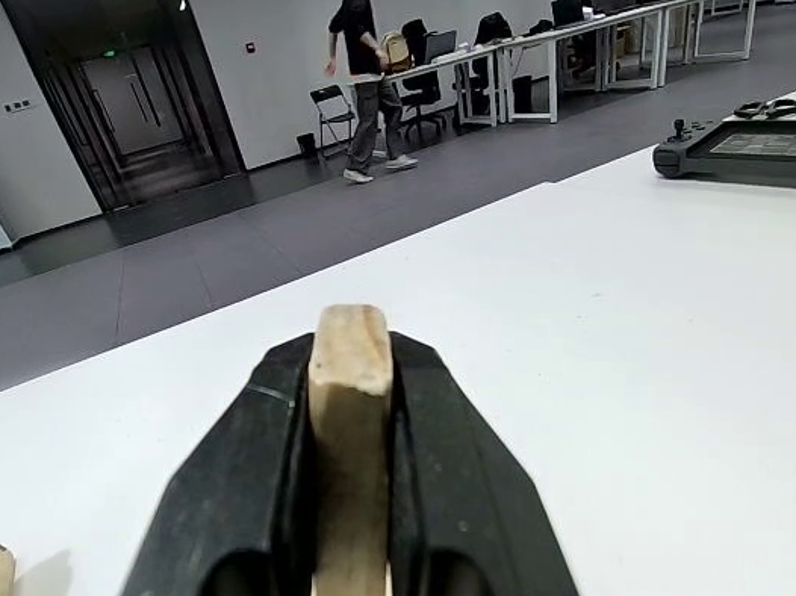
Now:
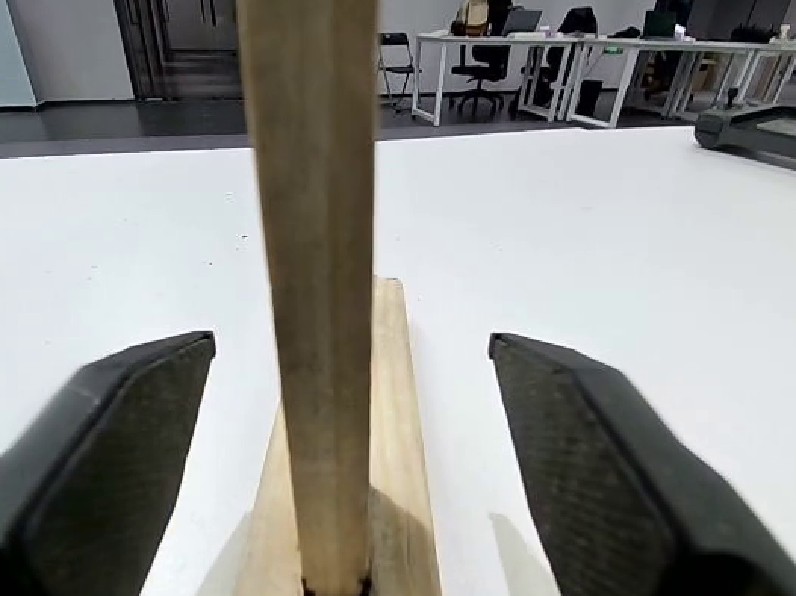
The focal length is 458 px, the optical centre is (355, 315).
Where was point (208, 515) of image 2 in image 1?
out of view
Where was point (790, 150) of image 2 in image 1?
[750, 165]
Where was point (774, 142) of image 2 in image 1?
[734, 165]
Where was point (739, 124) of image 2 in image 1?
[694, 153]
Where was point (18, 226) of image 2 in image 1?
[101, 467]
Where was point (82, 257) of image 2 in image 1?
hidden
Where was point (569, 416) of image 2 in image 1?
on the gripper
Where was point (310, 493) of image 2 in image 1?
moved
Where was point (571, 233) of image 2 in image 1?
[593, 334]
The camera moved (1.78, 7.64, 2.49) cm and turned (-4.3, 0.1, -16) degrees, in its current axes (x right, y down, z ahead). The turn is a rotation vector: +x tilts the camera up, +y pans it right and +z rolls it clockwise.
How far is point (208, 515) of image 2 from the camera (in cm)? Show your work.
Same point in image 1: out of view, so can't triangulate
Depth ≈ 11.0 cm
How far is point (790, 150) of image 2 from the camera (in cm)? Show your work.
Same point in image 1: (750, 165)
Lens distortion: small
Without the rotation = (750, 165) rotated by (4.3, -0.1, 16) degrees = (787, 245)
Shift in y = 245 - 150 = 95 px
Pixels from centre = 245 - 315 = -70 px
Depth = (focal length * move down - pixels from centre * move ahead) / shift = (458 * 7.64 - (-70) * 2.49) / 95 = (3499.12 - (-174.3)) / 95 = 3673.42 / 95 = 38.7 cm
